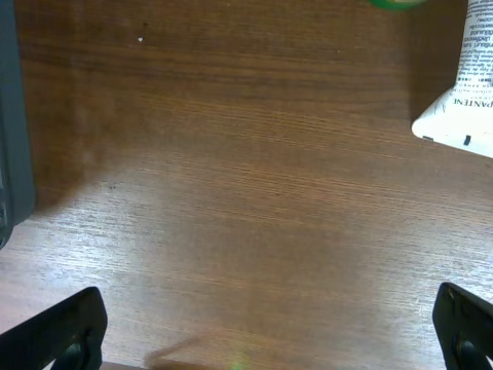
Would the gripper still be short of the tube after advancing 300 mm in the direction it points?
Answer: no
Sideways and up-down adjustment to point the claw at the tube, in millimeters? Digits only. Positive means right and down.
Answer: 127, -20
